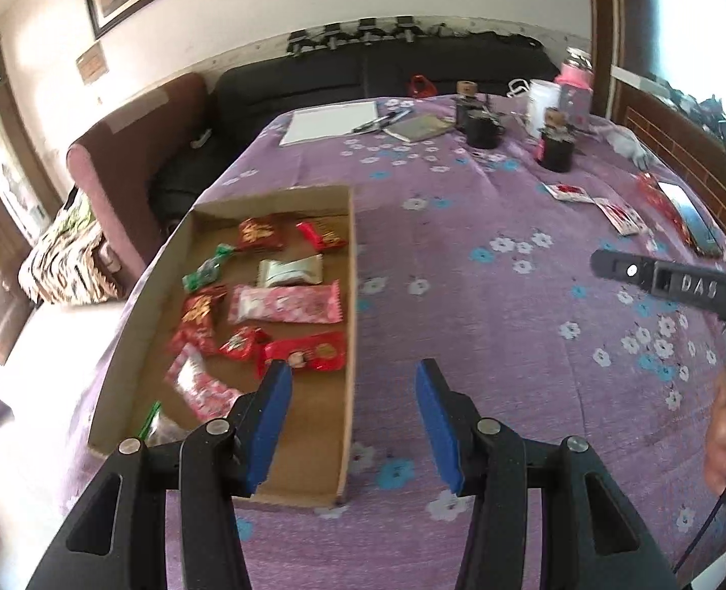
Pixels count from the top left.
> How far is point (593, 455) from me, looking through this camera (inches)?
2.3 in
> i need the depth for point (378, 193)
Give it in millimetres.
374 mm
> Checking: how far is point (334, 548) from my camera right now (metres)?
0.143 m
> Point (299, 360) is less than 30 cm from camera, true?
yes
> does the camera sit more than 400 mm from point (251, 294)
no
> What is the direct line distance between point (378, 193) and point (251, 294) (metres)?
0.207 m
